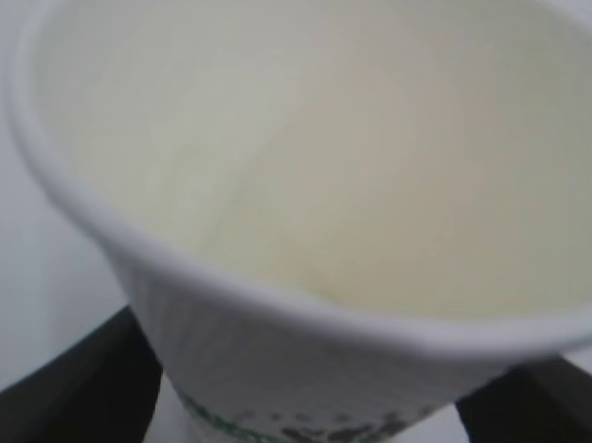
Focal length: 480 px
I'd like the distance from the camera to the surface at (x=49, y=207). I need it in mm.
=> 190 mm
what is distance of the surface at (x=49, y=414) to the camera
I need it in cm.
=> 7.1 cm
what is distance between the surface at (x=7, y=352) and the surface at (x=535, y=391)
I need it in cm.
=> 14.9 cm
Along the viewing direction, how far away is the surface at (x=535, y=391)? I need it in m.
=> 0.078 m
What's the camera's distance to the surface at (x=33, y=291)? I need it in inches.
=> 6.6 in
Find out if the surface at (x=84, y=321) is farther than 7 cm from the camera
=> yes
